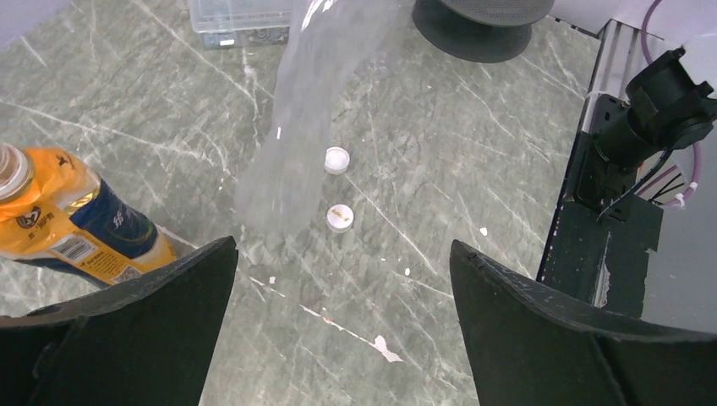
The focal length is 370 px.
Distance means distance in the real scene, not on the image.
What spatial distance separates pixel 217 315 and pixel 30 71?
516mm

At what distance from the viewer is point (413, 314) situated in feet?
1.236

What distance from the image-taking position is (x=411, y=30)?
555mm

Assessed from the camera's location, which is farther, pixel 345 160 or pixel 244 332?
pixel 345 160

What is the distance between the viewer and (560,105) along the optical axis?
526 mm

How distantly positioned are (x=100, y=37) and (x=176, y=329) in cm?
54.4

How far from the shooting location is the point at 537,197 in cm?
45.5

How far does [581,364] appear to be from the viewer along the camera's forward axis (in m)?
0.062

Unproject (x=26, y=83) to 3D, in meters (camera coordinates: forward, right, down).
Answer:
(0.438, -0.402, -0.148)

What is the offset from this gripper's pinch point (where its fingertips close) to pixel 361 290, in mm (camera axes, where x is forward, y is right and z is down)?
(231, 10, 71)

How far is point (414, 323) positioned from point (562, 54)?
0.491m

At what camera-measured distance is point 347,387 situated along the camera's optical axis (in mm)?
341

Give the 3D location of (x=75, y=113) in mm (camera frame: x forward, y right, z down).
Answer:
(429, -335, -109)

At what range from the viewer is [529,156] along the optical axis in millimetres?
480

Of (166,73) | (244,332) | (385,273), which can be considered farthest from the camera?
(166,73)

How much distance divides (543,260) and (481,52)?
1.040 ft

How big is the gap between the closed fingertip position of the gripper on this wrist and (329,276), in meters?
0.242

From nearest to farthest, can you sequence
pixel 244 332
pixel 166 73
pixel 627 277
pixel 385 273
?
1. pixel 244 332
2. pixel 385 273
3. pixel 627 277
4. pixel 166 73

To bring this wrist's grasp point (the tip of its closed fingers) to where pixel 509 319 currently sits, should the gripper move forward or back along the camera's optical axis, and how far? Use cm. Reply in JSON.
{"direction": "back", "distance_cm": 5.8}

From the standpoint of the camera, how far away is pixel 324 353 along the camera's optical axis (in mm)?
351

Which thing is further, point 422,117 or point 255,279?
point 422,117

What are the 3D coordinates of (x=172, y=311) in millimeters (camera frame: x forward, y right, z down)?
(97, -50, 29)

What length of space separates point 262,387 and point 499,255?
28.5 centimetres

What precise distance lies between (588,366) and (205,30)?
52.6 centimetres

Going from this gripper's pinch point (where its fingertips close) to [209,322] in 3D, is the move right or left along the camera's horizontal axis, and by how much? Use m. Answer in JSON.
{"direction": "left", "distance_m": 0.044}

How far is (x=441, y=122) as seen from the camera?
0.487m

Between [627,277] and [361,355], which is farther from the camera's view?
[627,277]
